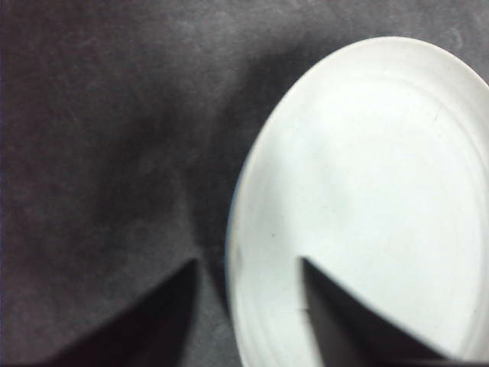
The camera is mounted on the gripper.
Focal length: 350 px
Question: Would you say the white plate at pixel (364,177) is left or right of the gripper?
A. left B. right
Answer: B

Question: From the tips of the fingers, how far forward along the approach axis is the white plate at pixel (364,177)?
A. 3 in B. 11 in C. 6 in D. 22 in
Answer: A

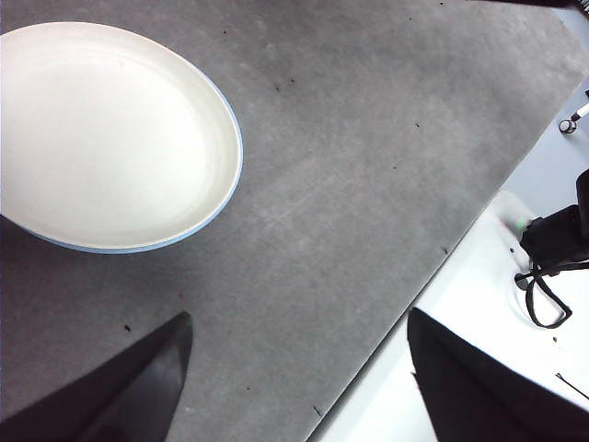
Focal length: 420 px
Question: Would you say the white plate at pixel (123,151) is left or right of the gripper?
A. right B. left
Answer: B

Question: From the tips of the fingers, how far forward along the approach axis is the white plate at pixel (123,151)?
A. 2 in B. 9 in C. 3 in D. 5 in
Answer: B

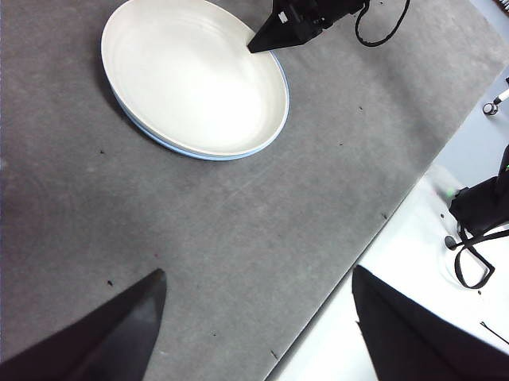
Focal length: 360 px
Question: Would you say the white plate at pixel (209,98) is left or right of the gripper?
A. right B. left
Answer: B

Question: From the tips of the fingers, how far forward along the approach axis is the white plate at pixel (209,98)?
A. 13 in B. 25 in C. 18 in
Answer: A

